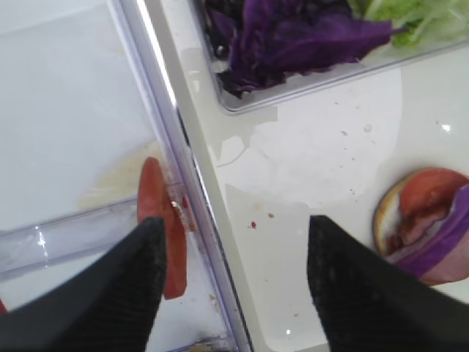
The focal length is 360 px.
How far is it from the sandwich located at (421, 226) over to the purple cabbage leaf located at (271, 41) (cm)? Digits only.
16.2
